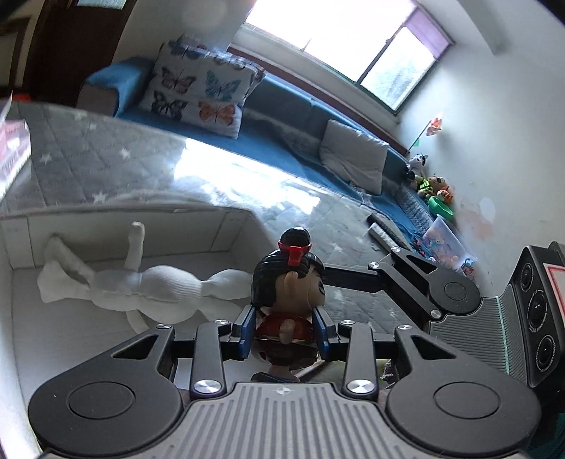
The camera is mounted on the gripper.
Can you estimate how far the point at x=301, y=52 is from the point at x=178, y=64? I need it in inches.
54.5 inches
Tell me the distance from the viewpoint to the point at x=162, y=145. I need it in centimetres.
41.5 centimetres
